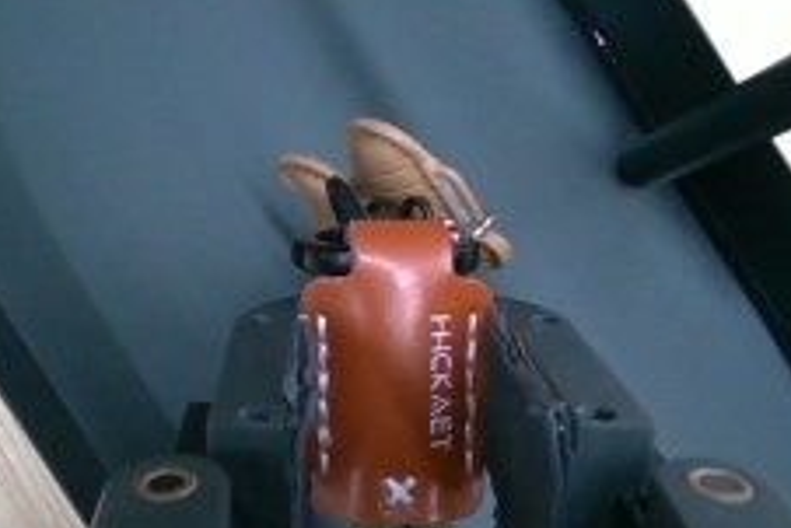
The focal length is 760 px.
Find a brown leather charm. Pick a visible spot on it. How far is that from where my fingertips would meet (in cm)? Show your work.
Where the fingertips would meet: at (391, 361), depth ≈ 11.2 cm
Brown leather charm: at (397, 319), depth ≈ 8.1 cm
Ahead = object depth − fingertip depth = 8.1 − 11.2 = -3.1 cm
Right of the fingertips ≈ -0.2 cm
Down from the fingertips ≈ -0.6 cm
Straight-line distance = √(ahead² + right² + down²) = √((-3.1)² + (-0.2)² + (-0.6)²) = 3.2 cm
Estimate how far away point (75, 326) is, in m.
0.17
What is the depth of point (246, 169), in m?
0.17
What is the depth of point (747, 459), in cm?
17.8
